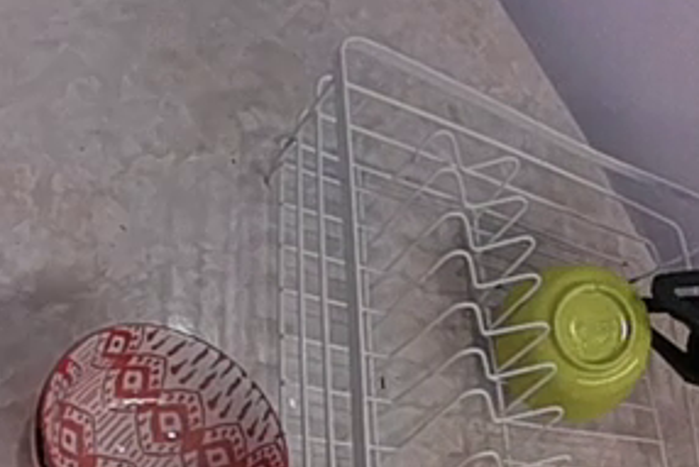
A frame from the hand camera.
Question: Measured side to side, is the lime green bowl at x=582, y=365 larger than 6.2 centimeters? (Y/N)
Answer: Y

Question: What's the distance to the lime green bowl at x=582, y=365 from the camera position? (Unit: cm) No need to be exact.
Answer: Approx. 53 centimeters

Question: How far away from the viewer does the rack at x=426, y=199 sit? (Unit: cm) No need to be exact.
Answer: Approx. 66 centimeters

